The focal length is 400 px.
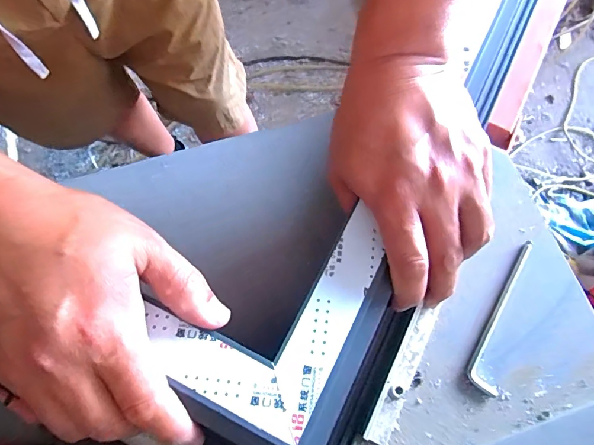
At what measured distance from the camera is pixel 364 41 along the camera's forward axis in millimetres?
259

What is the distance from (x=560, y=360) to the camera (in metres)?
0.300

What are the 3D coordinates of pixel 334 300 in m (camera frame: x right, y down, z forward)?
(0.024, 0.050, 0.255)

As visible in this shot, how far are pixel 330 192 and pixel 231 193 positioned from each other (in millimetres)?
91

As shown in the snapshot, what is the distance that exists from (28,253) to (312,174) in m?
0.189

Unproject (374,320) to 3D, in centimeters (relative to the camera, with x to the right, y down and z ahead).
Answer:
(5.0, 6.3, 25.6)

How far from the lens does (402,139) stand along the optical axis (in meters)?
0.244

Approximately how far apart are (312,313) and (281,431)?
6.8cm

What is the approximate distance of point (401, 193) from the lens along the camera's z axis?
243mm

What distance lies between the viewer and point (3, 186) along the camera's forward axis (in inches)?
8.75

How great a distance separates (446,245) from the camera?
25.5 centimetres

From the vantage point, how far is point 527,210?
0.339 metres

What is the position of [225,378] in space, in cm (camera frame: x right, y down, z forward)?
(-4.2, 9.2, 23.9)

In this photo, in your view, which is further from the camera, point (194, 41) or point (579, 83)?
point (579, 83)

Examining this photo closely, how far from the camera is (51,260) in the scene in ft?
0.690

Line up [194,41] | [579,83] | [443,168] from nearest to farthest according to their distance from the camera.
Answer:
[443,168] → [194,41] → [579,83]

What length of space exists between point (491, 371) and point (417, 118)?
0.649ft

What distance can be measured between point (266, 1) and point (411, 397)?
1520 millimetres

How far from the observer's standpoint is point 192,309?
0.239 metres

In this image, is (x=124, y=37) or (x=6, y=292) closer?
(x=6, y=292)

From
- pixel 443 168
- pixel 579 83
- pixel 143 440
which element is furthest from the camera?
pixel 579 83

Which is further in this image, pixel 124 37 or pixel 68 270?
pixel 124 37

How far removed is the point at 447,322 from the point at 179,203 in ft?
0.800
